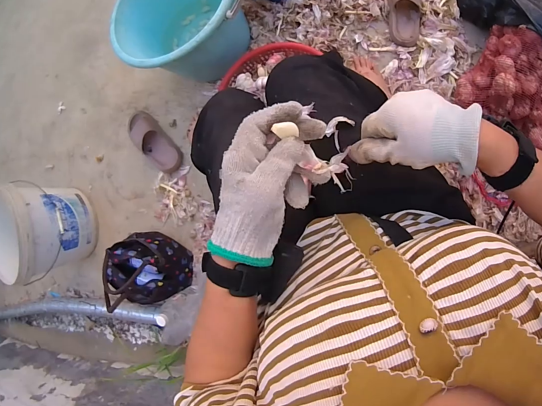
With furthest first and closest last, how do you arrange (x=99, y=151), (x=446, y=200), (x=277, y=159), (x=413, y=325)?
(x=99, y=151), (x=446, y=200), (x=277, y=159), (x=413, y=325)

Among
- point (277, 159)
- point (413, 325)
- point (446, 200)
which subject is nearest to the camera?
point (413, 325)

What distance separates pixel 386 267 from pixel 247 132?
6.37 inches

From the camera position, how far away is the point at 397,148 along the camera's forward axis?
26.2cm

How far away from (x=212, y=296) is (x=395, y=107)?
24.9 cm

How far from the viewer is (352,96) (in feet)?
1.290

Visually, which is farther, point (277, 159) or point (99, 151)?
point (99, 151)

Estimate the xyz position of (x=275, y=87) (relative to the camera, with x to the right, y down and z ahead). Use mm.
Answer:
(5, -161, 410)

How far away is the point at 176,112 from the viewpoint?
89.3 cm

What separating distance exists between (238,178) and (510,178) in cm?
24.7

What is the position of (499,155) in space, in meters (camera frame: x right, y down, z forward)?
(0.194, -0.037, 0.208)

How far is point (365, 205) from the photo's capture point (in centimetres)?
36.0

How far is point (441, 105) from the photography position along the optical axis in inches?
9.37

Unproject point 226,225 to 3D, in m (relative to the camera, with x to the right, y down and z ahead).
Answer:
(-0.039, 0.020, 0.274)

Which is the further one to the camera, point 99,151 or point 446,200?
point 99,151

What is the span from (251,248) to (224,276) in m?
0.042

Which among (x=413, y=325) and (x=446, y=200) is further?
(x=446, y=200)

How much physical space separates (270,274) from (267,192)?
10.8cm

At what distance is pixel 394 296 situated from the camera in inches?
7.95

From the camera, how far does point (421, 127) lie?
0.237 m

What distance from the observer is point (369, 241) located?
0.312m

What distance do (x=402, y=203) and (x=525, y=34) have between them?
22.61 inches

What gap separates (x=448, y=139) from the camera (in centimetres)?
22.4
